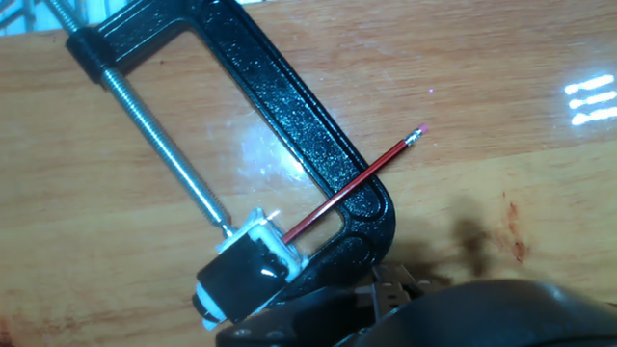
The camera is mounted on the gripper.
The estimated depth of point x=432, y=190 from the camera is 0.38m.
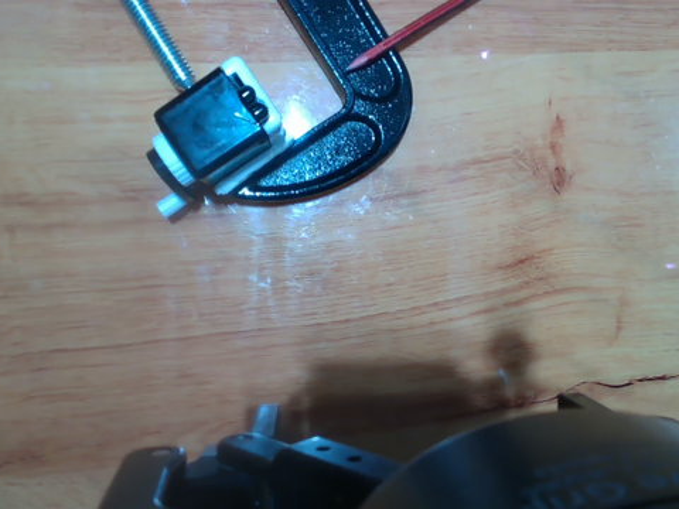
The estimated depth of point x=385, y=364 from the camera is 0.43m.
